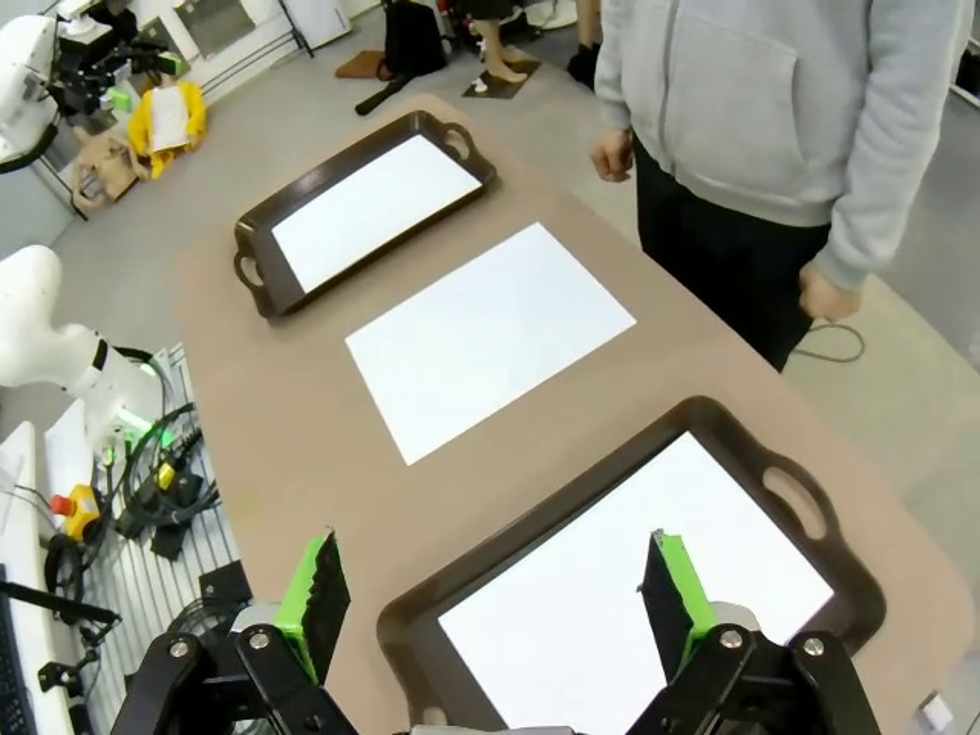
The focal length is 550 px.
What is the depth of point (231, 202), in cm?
263.4
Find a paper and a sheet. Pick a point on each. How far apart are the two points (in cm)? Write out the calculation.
Paper: at (522, 313), depth ≈ 64.3 cm
Sheet: at (414, 182), depth ≈ 80.9 cm
Offset across the image ≈ 27.5 cm
Depth offset = 80.9 − 64.3 = 16.6 cm
Total distance = √(offset across the image² + depth offset²) = √(27.5² + 16.6²) = 32.1 cm
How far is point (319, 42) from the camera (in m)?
3.479
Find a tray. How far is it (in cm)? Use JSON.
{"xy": [277, 291], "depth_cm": 77.0}
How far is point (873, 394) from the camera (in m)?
1.335
